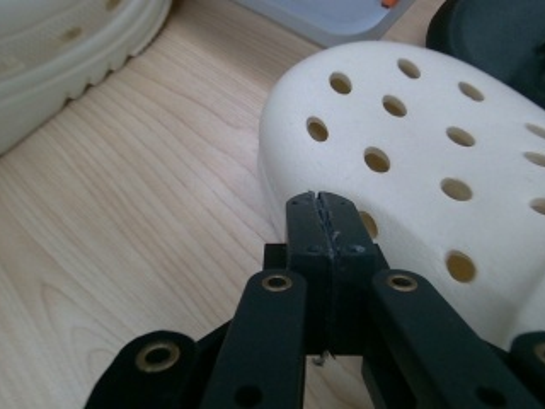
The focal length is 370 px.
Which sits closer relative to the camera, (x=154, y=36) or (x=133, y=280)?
(x=133, y=280)

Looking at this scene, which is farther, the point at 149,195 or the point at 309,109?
the point at 149,195

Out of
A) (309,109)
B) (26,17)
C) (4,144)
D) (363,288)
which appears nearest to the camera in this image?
(363,288)

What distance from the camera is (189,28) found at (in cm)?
24.3

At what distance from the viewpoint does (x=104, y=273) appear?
18.8 centimetres

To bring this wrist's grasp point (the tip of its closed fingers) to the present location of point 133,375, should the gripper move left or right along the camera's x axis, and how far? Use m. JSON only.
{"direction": "left", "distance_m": 0.033}

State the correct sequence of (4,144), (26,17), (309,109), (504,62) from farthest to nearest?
(4,144) > (26,17) > (504,62) > (309,109)

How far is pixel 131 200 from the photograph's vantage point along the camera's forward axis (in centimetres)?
20.1

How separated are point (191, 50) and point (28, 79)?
94mm

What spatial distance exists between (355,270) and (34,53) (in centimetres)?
21.9

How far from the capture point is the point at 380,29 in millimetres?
205

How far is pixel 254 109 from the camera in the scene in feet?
0.682

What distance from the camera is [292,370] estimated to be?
0.170 feet

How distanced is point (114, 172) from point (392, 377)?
18.7 cm

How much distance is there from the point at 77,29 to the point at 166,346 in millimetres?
217

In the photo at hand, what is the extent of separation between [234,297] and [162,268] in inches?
1.57

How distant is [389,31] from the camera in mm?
210

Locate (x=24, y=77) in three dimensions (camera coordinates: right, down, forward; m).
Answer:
(-0.139, -0.071, 0.211)

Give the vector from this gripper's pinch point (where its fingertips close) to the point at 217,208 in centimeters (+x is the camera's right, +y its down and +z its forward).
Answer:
(-4.1, -0.4, 7.7)

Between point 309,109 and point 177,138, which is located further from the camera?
point 177,138

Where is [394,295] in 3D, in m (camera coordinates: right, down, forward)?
(0.023, 0.017, 0.068)

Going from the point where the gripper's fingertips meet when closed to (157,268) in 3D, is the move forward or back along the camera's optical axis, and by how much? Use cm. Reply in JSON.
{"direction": "forward", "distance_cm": 7.1}

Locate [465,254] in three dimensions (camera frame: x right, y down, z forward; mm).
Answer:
(50, 13, 94)

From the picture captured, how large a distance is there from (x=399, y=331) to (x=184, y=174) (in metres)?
0.160

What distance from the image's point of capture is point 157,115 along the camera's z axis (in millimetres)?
220

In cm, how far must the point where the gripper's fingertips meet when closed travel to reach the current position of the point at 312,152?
2.4

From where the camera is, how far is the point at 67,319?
7.17 inches
